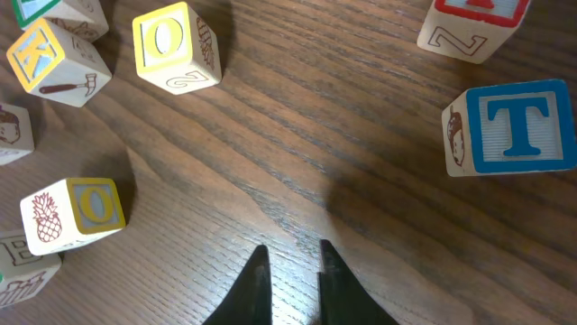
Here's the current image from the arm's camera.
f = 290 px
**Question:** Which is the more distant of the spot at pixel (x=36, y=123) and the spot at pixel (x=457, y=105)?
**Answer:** The spot at pixel (x=36, y=123).

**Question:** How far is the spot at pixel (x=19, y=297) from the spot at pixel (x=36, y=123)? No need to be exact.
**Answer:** 0.10 meters.

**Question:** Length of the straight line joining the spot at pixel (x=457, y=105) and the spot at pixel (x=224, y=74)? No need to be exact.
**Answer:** 0.11 meters.

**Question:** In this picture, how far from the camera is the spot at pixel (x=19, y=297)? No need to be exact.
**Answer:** 0.16 meters.

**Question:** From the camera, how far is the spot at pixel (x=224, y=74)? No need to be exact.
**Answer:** 0.16 meters.

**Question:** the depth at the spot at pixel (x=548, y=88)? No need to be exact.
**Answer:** 0.10 meters.

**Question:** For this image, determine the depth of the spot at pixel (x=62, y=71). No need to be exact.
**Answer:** 0.15 meters.

